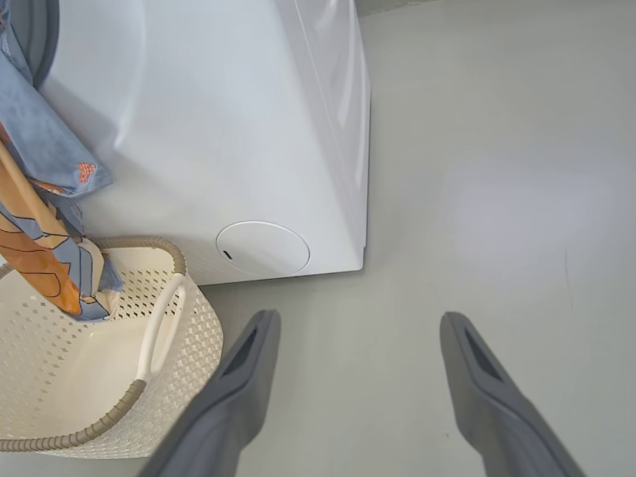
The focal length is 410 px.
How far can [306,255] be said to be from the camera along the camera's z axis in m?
0.455

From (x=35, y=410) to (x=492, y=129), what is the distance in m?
0.698

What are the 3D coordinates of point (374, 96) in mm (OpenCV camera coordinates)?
(100, -250, 720)

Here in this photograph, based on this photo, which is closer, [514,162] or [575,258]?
[575,258]

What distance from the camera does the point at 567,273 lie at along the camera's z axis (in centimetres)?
41.3

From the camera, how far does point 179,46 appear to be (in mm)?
279

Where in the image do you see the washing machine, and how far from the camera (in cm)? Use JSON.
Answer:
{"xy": [215, 108], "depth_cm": 31.5}

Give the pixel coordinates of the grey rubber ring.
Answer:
(35, 17)

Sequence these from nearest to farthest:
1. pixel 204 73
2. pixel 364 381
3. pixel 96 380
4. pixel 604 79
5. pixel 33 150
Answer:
pixel 204 73
pixel 33 150
pixel 364 381
pixel 96 380
pixel 604 79

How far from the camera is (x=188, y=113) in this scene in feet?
1.055

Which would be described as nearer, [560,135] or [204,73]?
[204,73]

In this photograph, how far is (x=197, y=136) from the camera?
338 mm

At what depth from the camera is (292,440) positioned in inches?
15.49

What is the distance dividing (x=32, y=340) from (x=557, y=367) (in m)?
0.586

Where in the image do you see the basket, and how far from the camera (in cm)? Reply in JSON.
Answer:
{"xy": [67, 438], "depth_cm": 31.3}

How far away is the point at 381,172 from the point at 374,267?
0.551 ft

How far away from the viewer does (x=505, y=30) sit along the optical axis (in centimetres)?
75.0

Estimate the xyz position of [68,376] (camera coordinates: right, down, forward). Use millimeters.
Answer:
(-315, 176, 523)

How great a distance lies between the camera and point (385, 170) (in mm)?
595

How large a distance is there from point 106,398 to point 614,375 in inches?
21.59
